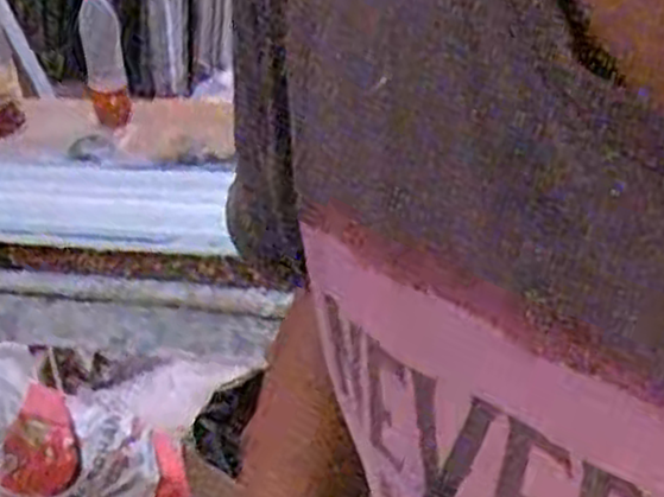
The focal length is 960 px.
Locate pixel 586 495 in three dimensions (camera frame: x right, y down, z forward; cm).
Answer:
(6.6, 6.5, 25.4)

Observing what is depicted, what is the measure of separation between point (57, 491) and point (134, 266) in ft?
2.743

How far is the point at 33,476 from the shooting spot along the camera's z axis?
5.733 feet

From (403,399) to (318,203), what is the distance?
6.6 cm

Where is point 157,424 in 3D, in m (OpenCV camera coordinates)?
(-0.356, 0.358, 1.909)

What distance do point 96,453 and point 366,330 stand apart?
5.395 ft

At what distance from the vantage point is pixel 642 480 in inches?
9.35

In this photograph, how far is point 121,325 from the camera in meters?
1.181

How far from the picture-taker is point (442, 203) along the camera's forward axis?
0.262m

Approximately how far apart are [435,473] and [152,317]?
862 mm

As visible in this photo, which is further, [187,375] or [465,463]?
[187,375]

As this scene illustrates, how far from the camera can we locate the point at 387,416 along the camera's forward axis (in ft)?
0.996

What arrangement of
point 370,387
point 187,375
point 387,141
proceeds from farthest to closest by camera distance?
point 187,375
point 370,387
point 387,141

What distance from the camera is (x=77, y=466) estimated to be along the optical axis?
1799 millimetres

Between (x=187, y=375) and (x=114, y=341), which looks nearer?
(x=114, y=341)

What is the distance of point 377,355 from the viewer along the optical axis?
0.295 meters

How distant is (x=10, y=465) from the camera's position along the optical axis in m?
1.730

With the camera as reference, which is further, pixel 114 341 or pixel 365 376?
pixel 114 341

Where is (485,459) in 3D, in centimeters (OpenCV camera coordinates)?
(4.4, 6.1, 27.5)

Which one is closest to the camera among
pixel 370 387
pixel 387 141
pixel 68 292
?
pixel 387 141

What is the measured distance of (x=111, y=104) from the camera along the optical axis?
1.562m

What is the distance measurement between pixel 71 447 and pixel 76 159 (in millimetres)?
632

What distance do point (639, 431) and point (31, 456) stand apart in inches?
66.01
